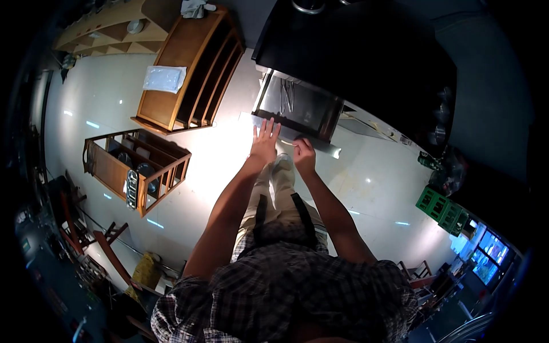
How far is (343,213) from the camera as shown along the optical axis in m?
0.435

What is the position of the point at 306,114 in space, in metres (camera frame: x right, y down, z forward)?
(0.134, -0.214, 0.706)

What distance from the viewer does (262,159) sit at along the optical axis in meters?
0.523

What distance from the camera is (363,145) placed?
4.599 ft

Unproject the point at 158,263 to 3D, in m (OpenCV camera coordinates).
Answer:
(-1.466, 1.245, 1.592)

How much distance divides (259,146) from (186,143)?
3.551 ft

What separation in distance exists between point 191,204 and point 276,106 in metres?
1.262

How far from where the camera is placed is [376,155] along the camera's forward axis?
4.758ft

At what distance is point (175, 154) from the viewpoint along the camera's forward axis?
1215mm

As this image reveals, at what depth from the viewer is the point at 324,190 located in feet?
1.636

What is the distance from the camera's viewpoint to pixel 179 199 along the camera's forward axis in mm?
1467

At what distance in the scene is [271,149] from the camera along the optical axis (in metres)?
0.548

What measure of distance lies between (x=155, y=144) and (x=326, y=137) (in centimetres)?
134.0

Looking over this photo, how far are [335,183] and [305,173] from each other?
3.246 ft

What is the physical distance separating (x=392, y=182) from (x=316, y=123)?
4.762 ft

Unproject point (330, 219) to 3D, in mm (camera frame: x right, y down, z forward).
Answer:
(149, 144, 430)

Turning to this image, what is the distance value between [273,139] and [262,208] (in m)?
0.231

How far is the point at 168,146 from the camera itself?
1.273m
